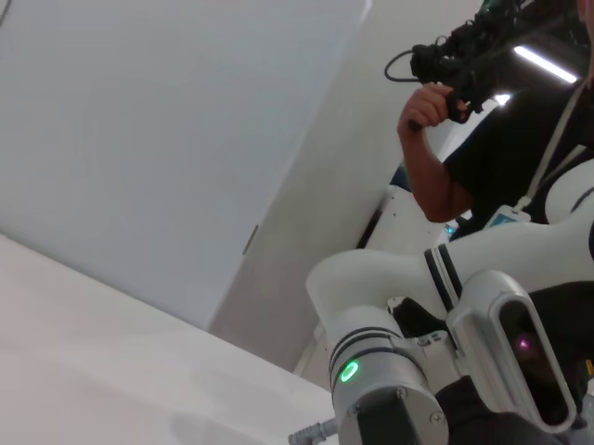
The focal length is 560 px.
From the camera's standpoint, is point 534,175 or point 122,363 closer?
point 122,363

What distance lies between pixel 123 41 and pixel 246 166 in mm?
211

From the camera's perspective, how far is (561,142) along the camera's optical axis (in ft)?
2.856

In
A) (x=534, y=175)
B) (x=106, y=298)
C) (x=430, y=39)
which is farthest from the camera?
(x=430, y=39)

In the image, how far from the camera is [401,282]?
43.0cm

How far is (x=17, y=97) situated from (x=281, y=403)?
0.484 meters

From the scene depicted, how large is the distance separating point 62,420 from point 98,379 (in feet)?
0.271

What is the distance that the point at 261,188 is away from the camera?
720mm

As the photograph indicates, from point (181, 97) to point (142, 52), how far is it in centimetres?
7.1

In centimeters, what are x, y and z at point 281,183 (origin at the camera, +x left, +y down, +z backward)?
(1.2, -5.4, -72.4)

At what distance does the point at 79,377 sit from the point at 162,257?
27.3 cm

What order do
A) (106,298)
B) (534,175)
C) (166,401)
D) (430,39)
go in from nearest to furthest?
(166,401), (106,298), (534,175), (430,39)

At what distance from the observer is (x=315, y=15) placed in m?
0.701

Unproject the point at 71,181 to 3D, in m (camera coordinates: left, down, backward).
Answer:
(0.273, -0.055, -0.710)

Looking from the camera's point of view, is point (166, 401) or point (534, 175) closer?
point (166, 401)

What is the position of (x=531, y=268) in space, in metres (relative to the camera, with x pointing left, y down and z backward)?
(-0.176, 0.032, -0.416)

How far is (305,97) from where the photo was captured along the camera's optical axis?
2.336 feet

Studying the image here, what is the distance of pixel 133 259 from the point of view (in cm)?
72.3

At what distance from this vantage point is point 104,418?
0.424 meters

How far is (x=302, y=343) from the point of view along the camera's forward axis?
5.524 ft

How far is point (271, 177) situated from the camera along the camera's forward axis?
28.34 inches

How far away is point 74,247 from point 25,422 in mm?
375
